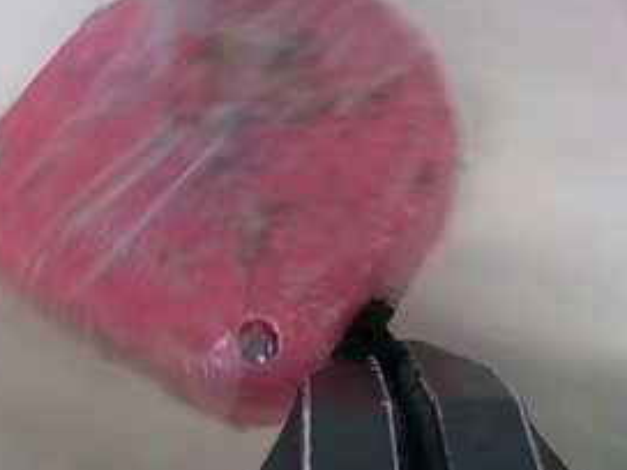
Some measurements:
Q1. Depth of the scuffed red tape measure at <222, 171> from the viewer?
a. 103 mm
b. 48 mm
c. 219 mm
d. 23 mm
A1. a. 103 mm

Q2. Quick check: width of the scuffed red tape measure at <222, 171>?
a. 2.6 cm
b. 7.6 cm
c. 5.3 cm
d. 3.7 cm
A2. c. 5.3 cm

